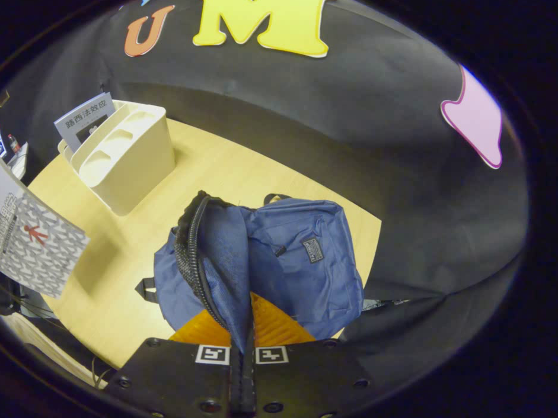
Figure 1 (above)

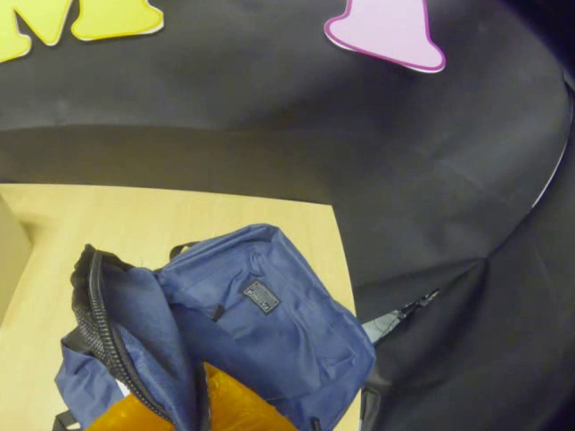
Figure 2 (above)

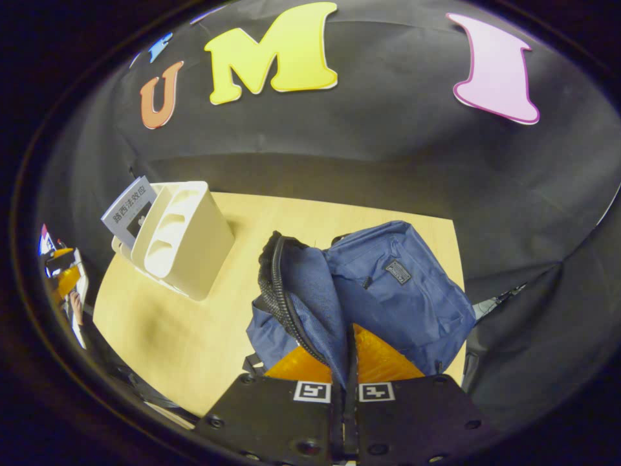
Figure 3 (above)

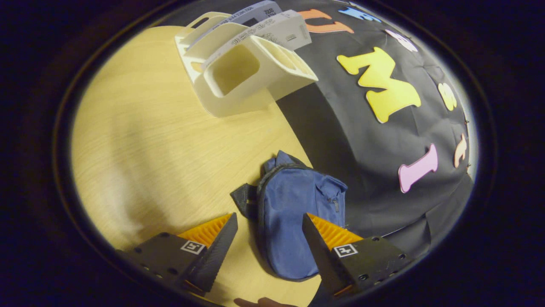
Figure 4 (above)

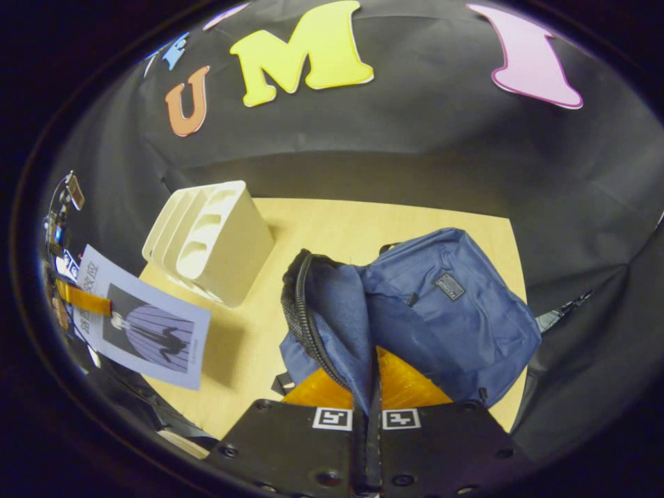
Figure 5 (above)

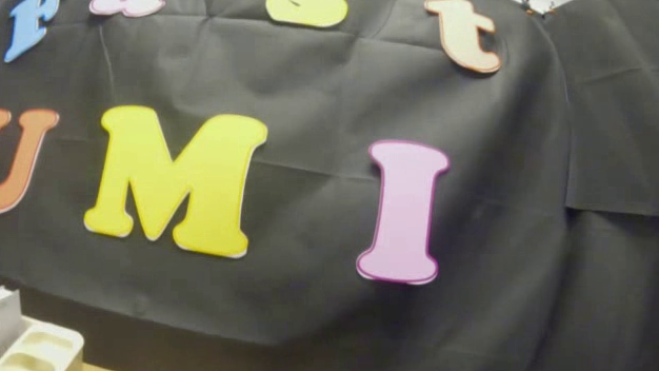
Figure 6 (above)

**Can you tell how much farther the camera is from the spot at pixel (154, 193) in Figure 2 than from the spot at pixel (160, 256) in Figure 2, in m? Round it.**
About 0.09 m.

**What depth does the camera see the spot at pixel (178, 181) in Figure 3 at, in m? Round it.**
About 0.62 m.

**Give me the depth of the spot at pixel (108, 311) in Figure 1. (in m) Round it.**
About 0.23 m.

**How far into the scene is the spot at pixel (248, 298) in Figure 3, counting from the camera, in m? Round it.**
About 0.41 m.

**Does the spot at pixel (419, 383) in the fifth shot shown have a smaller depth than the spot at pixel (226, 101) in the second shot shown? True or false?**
True.

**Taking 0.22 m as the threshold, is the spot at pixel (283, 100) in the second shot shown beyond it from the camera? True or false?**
True.

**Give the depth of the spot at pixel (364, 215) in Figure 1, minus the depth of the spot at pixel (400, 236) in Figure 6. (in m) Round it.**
-0.21 m.

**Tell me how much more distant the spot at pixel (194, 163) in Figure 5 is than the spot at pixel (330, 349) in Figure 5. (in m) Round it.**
About 0.49 m.

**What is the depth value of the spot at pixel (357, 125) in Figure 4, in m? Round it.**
About 0.47 m.

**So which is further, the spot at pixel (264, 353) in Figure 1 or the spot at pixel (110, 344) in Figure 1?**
The spot at pixel (110, 344) in Figure 1.

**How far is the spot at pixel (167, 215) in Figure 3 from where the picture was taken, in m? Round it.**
About 0.37 m.

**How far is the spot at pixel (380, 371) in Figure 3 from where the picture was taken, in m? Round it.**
About 0.07 m.

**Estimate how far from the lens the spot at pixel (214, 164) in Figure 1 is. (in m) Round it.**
About 0.46 m.

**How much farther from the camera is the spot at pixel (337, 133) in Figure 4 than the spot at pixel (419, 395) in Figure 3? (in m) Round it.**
0.46 m.

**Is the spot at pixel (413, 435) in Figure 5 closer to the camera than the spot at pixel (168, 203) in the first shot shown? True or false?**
True.

